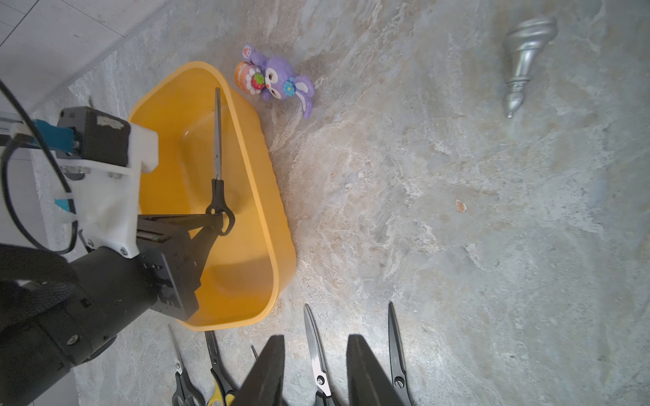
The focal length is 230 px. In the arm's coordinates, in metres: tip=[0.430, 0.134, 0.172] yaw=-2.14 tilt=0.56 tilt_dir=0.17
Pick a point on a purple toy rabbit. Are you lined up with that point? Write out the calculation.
Purple toy rabbit: pixel (281, 81)
Going straight down, the gripper lands at: (374, 257)
Error right in the image ≈ -0.089 m
Error up in the image ≈ 0.166 m
Image right, in the arm's axes = (cos(yaw), sin(yaw)) = (cos(-2.14), sin(-2.14)) = (-0.539, -0.842)
Image up, in the arm's axes = (-sin(yaw), cos(yaw)) = (0.842, -0.539)
Move = error right × image right + error up × image up = -0.089 × (-0.539, -0.842) + 0.166 × (0.842, -0.539) = (0.188, -0.015) m
New position = tip + move = (0.430, 0.134) + (0.188, -0.015) = (0.618, 0.119) m
Length of the move = √(0.188² + (-0.015)²) = 0.189 m
Lined up (within 0.02 m)? 0.189 ≥ 0.02, so no
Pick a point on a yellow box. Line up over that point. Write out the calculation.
Yellow box: pixel (278, 218)
Going straight down, the gripper lands at: (374, 257)
Error right in the image ≈ -0.099 m
Error up in the image ≈ 0.038 m
Image right, in the arm's axes = (cos(yaw), sin(yaw)) = (cos(-2.14), sin(-2.14)) = (-0.539, -0.842)
Image up, in the arm's axes = (-sin(yaw), cos(yaw)) = (0.842, -0.539)
Move = error right × image right + error up × image up = -0.099 × (-0.539, -0.842) + 0.038 × (0.842, -0.539) = (0.085, 0.063) m
New position = tip + move = (0.430, 0.134) + (0.085, 0.063) = (0.515, 0.197) m
Length of the move = √(0.085² + 0.063²) = 0.106 m
Lined up before the move (within 0.02 m)? 0.106 ≥ 0.02, so no
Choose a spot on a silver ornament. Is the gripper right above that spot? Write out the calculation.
Silver ornament: pixel (528, 56)
Going straight down, the gripper lands at: (374, 257)
Error right in the image ≈ 0.110 m
Error up in the image ≈ 0.155 m
Image right, in the arm's axes = (cos(yaw), sin(yaw)) = (cos(-2.14), sin(-2.14)) = (-0.539, -0.842)
Image up, in the arm's axes = (-sin(yaw), cos(yaw)) = (0.842, -0.539)
Move = error right × image right + error up × image up = 0.110 × (-0.539, -0.842) + 0.155 × (0.842, -0.539) = (0.071, -0.176) m
New position = tip + move = (0.430, 0.134) + (0.071, -0.176) = (0.501, -0.042) m
Length of the move = √(0.071² + (-0.176)²) = 0.190 m
Lined up (within 0.02 m)? 0.190 ≥ 0.02, so no
